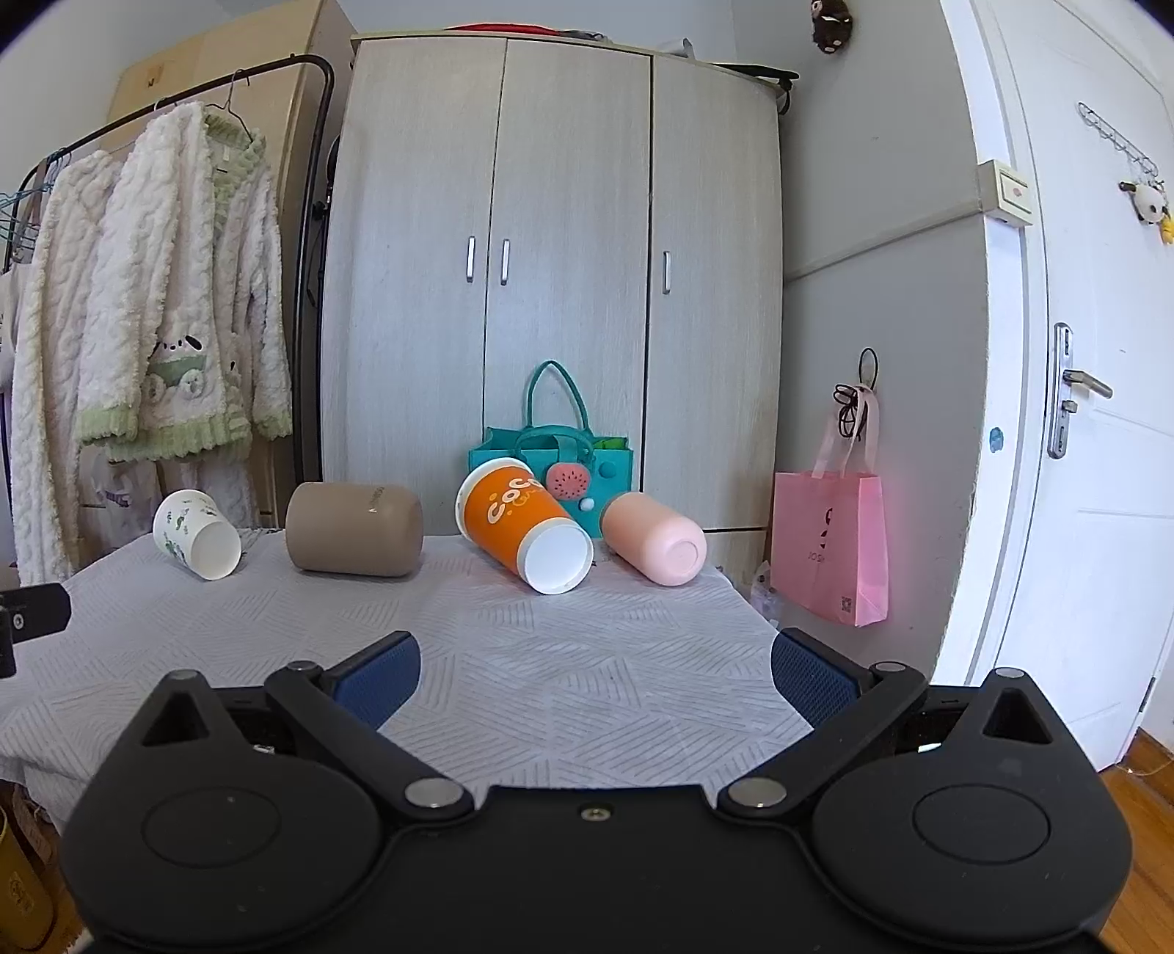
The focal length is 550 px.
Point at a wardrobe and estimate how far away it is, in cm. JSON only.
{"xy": [532, 200], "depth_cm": 103.6}
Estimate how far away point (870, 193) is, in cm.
84.7
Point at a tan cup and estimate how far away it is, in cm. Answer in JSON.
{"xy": [340, 528], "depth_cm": 39.8}
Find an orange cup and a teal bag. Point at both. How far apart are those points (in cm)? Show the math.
Orange cup: pixel (507, 511), depth ≈ 44.0 cm
Teal bag: pixel (585, 468), depth ≈ 96.8 cm
Offset in the image plane ≈ 9.6 cm
Depth offset = 96.8 - 44.0 = 52.8 cm
Straight-line distance = √(offset in the image plane² + depth offset²) = √(9.6² + 52.8²) = 53.7 cm
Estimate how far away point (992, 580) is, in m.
0.693
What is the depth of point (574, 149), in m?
1.024
